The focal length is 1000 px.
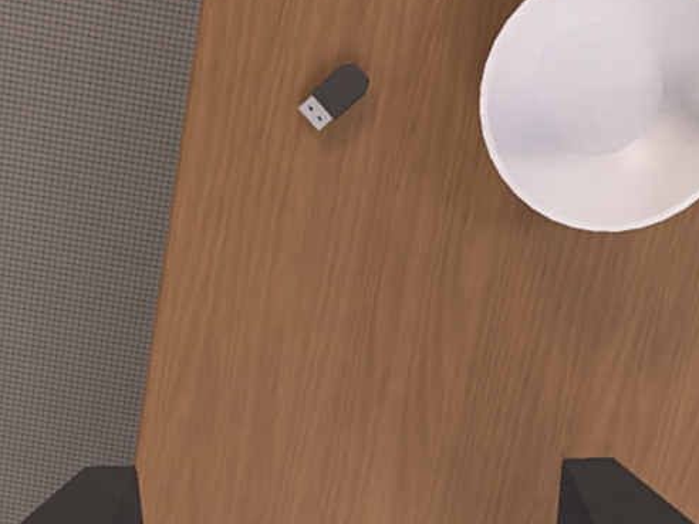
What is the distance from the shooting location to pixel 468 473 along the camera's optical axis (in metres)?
0.518

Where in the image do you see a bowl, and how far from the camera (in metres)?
[615, 95], 0.460 metres

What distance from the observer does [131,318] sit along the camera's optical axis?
1.438 metres

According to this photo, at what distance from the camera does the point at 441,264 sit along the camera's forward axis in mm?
488

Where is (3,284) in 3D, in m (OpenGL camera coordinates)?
(-0.491, -0.032, -1.427)

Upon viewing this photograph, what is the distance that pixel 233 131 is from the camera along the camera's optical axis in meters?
0.471

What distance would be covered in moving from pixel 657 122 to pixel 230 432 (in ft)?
0.845

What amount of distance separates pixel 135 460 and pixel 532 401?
8.05 inches

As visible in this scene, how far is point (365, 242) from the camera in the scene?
485mm

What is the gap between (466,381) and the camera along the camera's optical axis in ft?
1.654

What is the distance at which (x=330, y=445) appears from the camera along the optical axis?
1.689 feet

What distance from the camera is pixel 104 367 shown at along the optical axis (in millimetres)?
1459

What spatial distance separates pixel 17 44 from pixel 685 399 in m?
1.091

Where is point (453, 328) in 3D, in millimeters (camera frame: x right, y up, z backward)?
(52, -33, -497)

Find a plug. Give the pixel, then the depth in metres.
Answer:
[336,95], 0.457 metres
